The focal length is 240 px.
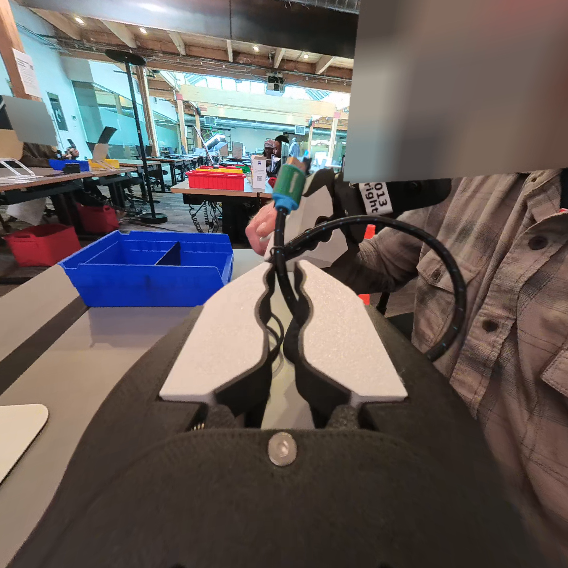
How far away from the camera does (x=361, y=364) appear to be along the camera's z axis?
7.1cm

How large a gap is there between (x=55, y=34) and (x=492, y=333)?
8226 mm

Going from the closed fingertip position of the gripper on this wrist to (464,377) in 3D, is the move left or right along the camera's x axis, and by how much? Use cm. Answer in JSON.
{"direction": "right", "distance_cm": 19.7}

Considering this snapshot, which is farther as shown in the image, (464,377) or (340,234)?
(464,377)

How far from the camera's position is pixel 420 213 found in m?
0.39

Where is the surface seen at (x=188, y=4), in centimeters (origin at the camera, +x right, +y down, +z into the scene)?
(-120.0, -351.7, 299.6)

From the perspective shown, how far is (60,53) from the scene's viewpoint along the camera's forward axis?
4.89m

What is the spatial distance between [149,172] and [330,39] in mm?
3649

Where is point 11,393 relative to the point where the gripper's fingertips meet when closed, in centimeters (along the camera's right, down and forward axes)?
(-36.2, 15.5, 17.3)

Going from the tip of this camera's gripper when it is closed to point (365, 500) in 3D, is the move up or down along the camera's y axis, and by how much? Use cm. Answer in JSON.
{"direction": "down", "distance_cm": 4.9}

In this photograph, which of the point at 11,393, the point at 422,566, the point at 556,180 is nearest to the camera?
the point at 422,566

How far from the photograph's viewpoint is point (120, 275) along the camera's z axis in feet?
1.48

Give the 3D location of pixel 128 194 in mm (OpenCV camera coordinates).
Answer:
(-2665, -1529, 4085)

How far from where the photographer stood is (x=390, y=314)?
1826 millimetres

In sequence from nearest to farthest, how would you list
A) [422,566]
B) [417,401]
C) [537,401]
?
[422,566]
[417,401]
[537,401]

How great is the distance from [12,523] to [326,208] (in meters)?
0.39

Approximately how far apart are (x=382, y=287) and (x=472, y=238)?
0.671 ft

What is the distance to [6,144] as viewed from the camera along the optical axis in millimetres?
1826

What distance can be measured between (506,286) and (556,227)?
64 millimetres

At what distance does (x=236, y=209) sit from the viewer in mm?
2813

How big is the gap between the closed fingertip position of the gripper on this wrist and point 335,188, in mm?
124

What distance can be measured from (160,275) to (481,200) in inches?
20.53

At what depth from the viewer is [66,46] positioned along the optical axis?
4.82 metres

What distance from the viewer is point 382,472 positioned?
4.6 cm

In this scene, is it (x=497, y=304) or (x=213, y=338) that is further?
(x=497, y=304)

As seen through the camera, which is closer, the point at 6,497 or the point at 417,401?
the point at 417,401

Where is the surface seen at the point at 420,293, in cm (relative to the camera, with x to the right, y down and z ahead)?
(20.6, 1.4, 36.0)
